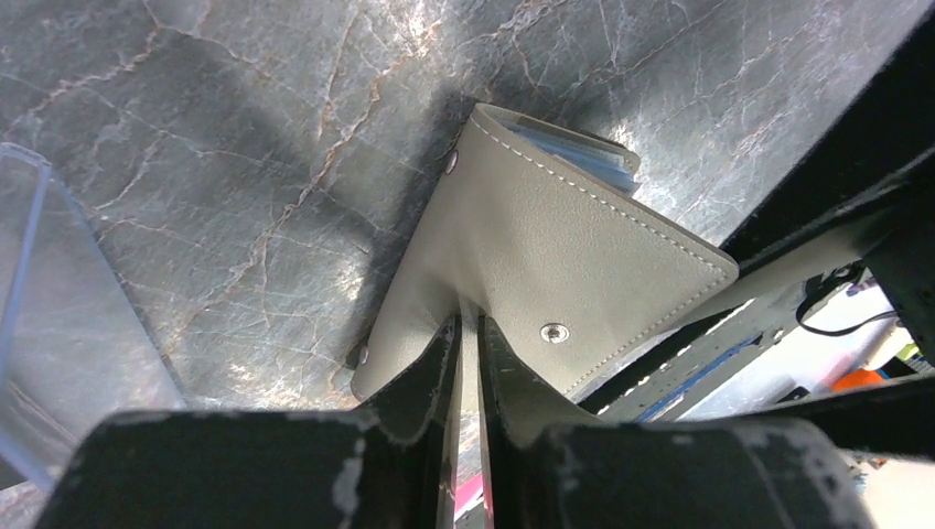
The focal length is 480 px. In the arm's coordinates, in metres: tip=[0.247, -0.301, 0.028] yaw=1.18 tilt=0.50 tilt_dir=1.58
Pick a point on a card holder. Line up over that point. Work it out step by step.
Card holder: pixel (540, 252)
Going straight down, the gripper lands at: (441, 285)
Gap right in the picture ≈ 0.017 m
Gap up in the picture ≈ 0.030 m
Picture right, in the arm's axes = (cos(yaw), sin(yaw)) = (cos(1.18), sin(1.18)) = (0.381, 0.925)
Picture up, in the arm's axes = (-sin(yaw), cos(yaw)) = (-0.925, 0.381)
Move = gap right * picture right + gap up * picture up = 0.017 * (0.381, 0.925) + 0.030 * (-0.925, 0.381) = (-0.021, 0.027) m
Goal = tip + move = (0.247, -0.301) + (-0.021, 0.027) = (0.226, -0.274) m
Length of the move = sqrt((-0.021)^2 + 0.027^2) = 0.034 m
Lined up before the move (within 0.02 m)? 0.034 >= 0.02, so no
